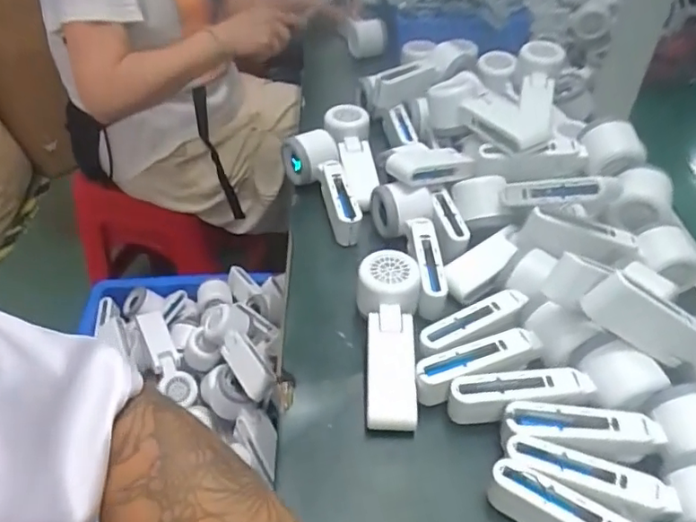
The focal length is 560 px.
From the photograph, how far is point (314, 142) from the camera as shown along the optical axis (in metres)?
0.691

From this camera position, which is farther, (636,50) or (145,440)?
(636,50)

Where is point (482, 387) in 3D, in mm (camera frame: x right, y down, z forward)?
(105, 99, 445)

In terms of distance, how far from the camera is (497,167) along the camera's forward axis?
1.965ft

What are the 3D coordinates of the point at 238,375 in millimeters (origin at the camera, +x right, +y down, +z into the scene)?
(-151, 157, 761)

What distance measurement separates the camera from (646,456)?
0.427 metres

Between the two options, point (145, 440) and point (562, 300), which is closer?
point (145, 440)

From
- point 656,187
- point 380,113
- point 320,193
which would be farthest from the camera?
point 380,113

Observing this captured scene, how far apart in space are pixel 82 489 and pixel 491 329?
33.1 centimetres

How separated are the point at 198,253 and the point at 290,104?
15.15 inches

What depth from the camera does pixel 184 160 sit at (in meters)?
0.981

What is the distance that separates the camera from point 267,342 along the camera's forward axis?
81.8 cm

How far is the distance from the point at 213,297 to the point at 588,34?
79.3 centimetres

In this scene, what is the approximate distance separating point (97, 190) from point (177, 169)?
0.727 feet

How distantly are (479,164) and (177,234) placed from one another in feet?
2.400

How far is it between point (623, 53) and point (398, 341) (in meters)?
0.530

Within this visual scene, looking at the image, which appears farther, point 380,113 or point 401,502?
point 380,113

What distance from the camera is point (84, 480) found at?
0.273 metres

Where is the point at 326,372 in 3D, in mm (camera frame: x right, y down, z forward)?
(-19, 99, 493)

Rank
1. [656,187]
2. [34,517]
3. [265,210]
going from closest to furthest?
[34,517] → [656,187] → [265,210]

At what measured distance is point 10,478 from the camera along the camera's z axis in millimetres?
249

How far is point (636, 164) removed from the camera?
609 mm

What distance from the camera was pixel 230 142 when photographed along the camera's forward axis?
101.5 cm
